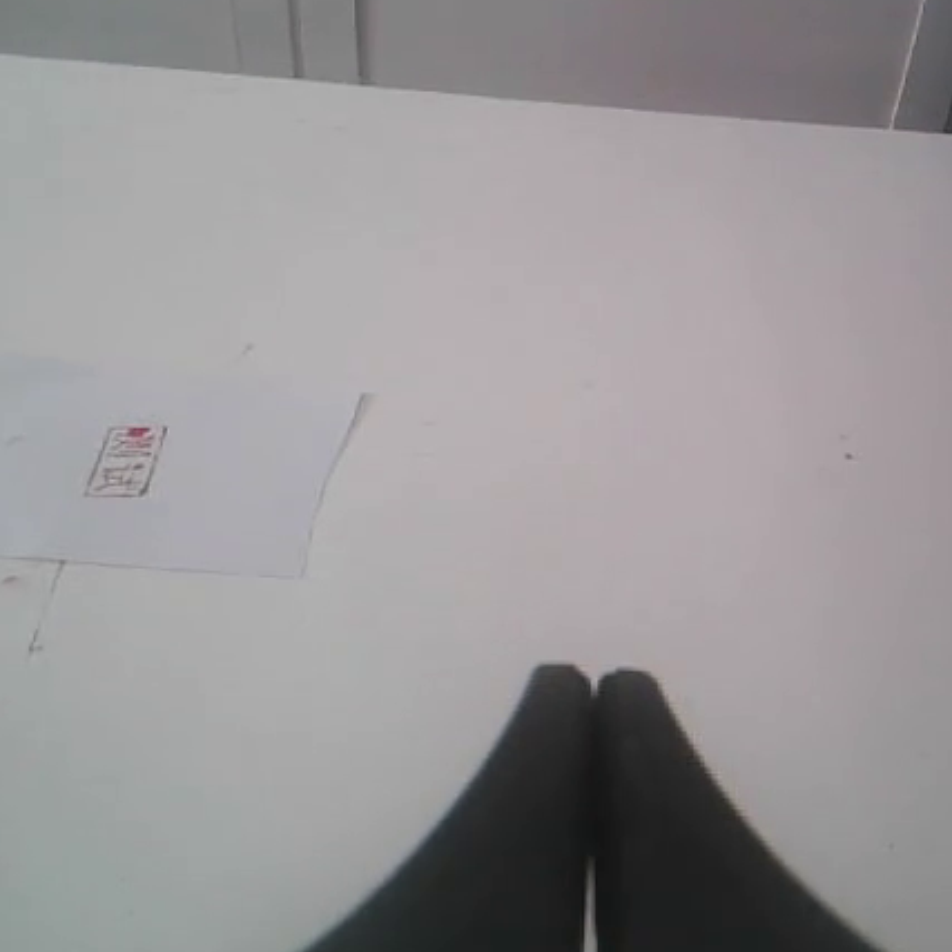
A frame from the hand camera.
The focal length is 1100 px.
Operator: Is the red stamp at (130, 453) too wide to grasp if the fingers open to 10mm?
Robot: yes
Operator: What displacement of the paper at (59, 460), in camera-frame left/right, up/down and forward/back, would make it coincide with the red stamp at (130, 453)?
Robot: right by 22mm, up by 2mm and forward by 4mm
